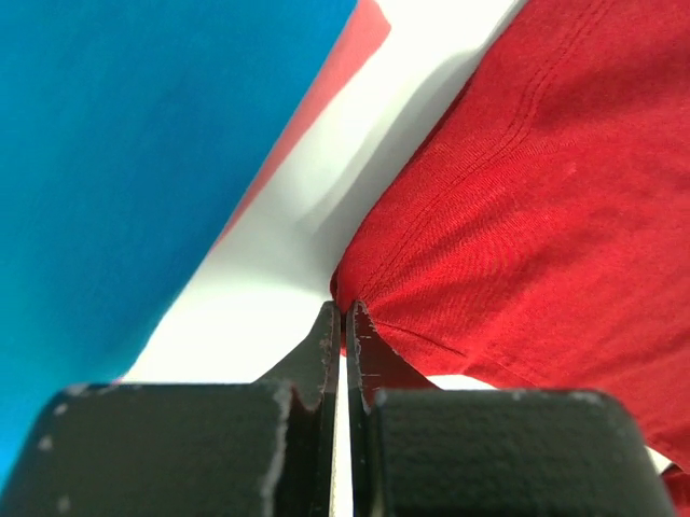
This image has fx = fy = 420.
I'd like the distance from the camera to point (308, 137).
13.2 cm
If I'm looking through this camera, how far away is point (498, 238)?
16.9 cm
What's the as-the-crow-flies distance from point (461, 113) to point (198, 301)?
11.3 cm
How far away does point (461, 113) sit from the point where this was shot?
14.3 cm
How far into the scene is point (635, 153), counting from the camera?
16.8 cm
